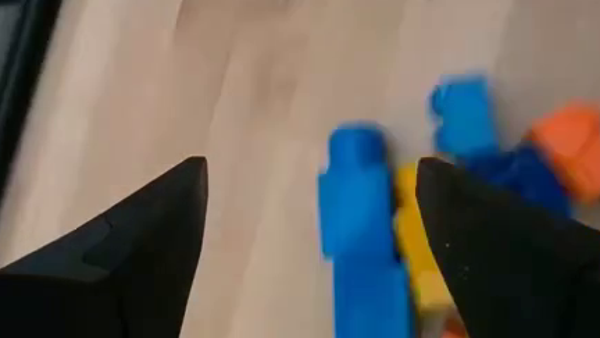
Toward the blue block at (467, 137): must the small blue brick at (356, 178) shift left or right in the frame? right
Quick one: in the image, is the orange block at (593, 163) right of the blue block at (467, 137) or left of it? right
